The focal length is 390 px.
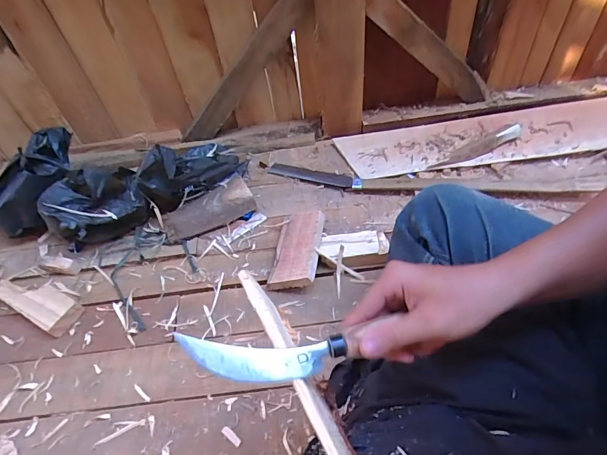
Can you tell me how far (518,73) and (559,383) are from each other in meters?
0.733

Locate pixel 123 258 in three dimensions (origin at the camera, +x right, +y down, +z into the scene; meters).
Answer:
(-0.335, 0.058, 0.728)

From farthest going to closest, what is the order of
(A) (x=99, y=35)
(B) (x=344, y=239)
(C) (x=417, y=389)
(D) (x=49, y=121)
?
(D) (x=49, y=121)
(A) (x=99, y=35)
(B) (x=344, y=239)
(C) (x=417, y=389)

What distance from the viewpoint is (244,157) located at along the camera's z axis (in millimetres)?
824

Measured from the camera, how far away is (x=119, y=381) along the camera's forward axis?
58.3 centimetres

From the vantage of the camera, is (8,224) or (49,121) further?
(49,121)

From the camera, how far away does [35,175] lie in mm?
723

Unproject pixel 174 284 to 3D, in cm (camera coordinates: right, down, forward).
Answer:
(-22.3, 9.9, 67.8)

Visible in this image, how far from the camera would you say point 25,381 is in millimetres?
593

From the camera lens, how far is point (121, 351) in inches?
24.20

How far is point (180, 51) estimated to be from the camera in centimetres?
77.7

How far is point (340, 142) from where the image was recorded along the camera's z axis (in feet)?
2.781

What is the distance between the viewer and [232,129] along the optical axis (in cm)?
89.0

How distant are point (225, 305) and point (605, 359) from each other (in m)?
0.496

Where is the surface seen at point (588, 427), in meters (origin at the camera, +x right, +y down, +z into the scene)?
(0.232, 0.164, 0.320)

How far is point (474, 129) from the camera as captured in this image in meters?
0.808

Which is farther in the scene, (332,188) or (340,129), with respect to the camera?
(340,129)

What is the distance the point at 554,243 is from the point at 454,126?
569mm

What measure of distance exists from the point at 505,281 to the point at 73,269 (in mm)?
711

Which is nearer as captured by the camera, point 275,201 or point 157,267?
point 157,267

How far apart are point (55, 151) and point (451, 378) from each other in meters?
0.787

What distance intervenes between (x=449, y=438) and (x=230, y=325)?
0.388m

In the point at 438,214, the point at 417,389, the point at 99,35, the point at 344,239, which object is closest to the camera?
the point at 417,389
